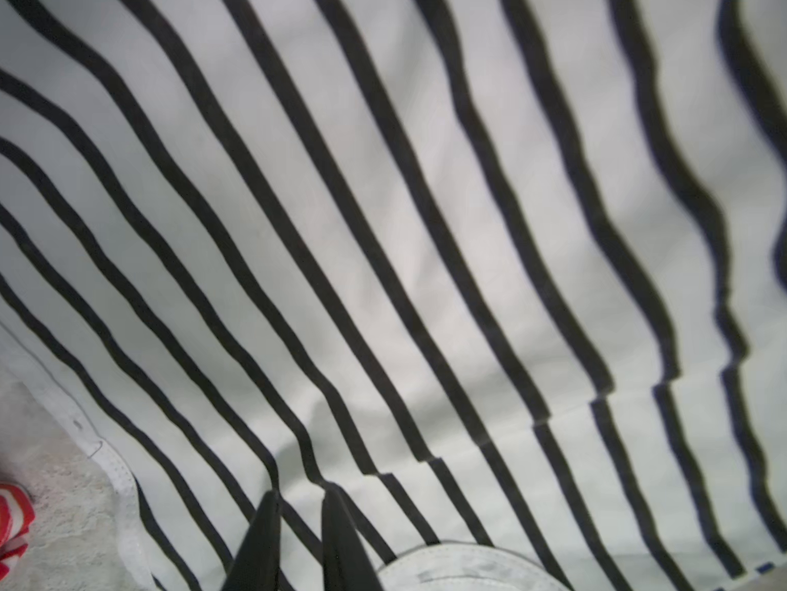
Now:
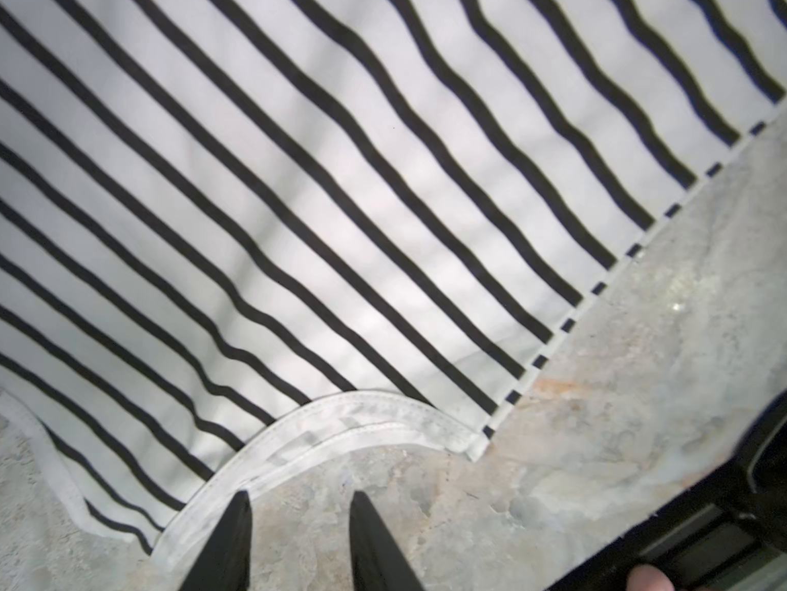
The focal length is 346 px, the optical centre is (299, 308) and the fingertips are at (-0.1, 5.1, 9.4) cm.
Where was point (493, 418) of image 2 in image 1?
out of view
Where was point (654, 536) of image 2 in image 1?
out of view
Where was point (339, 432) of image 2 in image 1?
[454, 576]
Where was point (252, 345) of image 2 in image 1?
[402, 476]
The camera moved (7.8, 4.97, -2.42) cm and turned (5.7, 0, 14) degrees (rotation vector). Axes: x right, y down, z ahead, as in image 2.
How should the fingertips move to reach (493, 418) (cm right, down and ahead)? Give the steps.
Same point in image 1: out of view, so can't triangulate
Estimated depth ~ 16.6 cm
Right of the camera ~ 9.4 cm
Down from the camera ~ 4.9 cm
Offset = (right, down, depth) - fingertips = (9.4, 4.9, 16.6) - (-0.1, 5.1, 9.4) = (9.5, -0.2, 7.2) cm
Is that point where the fingertips would close? no
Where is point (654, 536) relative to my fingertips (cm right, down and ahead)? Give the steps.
Same point in image 1: out of view, so can't triangulate
Estimated depth ~ 18.5 cm
Right of the camera ~ 19.1 cm
Down from the camera ~ 11.4 cm
Offset = (right, down, depth) - fingertips = (19.1, 11.4, 18.5) - (-0.1, 5.1, 9.4) = (19.2, 6.3, 9.1) cm
Is that point where the fingertips would close? no
